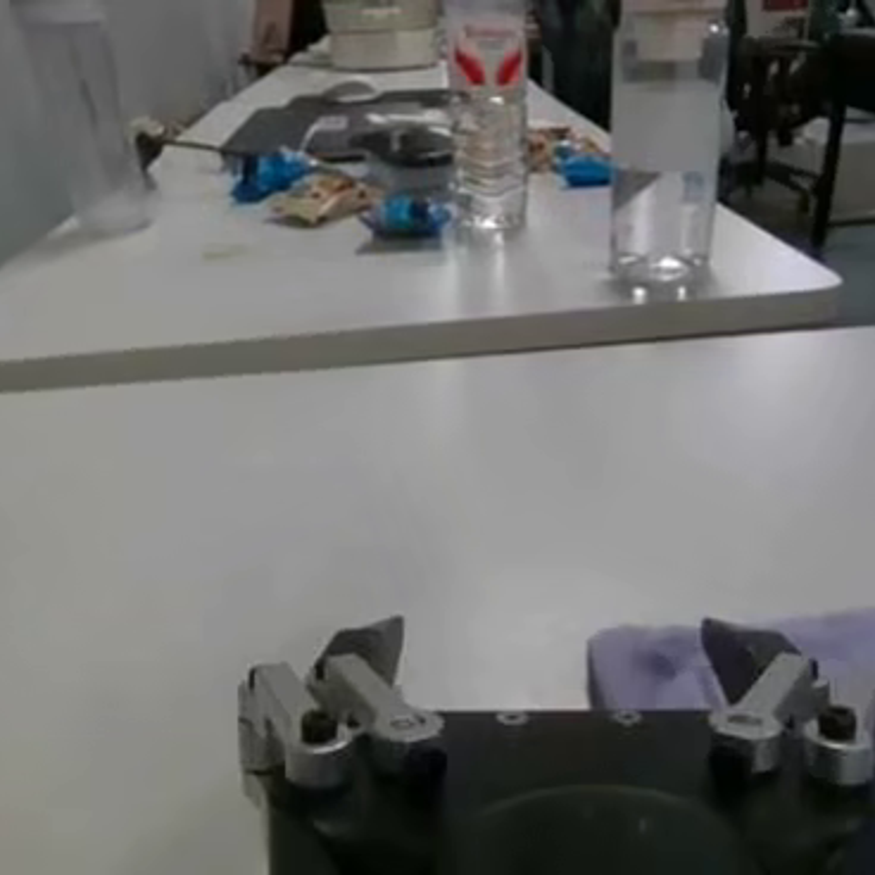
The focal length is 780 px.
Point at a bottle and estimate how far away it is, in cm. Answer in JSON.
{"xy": [671, 36], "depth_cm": 41.6}
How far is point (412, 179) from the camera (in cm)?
70.8
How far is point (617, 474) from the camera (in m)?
0.32
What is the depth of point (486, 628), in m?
0.25
